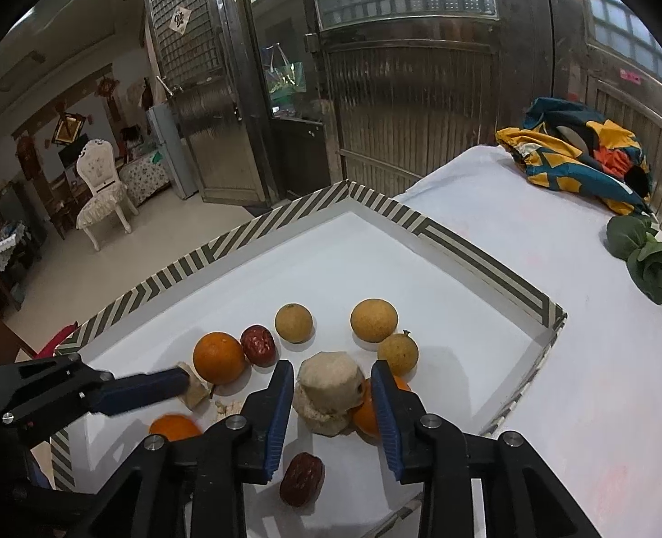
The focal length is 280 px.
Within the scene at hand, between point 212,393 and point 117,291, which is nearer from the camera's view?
point 212,393

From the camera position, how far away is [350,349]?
0.545 ft

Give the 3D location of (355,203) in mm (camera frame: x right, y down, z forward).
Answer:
(24, -65, 266)

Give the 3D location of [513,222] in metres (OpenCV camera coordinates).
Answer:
(0.196, -0.056, 0.252)

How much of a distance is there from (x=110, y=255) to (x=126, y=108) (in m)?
2.985

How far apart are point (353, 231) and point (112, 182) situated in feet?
9.628

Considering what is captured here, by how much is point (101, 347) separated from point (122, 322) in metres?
0.037

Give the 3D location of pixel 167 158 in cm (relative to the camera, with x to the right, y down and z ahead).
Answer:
(-145.2, -103.7, 205.5)

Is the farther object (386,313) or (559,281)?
(559,281)

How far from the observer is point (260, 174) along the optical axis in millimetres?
1772

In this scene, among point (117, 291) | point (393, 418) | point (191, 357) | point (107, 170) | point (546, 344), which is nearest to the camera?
point (393, 418)

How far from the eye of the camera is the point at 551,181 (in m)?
0.293

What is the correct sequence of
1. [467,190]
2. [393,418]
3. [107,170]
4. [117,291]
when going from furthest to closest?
[107,170] > [117,291] > [467,190] > [393,418]

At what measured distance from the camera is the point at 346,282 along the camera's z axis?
209mm

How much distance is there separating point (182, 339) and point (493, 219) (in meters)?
0.313

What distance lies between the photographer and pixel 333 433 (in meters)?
0.124

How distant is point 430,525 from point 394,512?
0.084 metres

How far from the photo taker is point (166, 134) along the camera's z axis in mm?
1905

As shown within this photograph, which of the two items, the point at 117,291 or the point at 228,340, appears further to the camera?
the point at 117,291

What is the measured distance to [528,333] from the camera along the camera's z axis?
15.0 cm

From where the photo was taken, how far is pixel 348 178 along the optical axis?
1.111 metres

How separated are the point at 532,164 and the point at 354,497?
1.464 ft

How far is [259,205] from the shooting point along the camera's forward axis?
1933mm
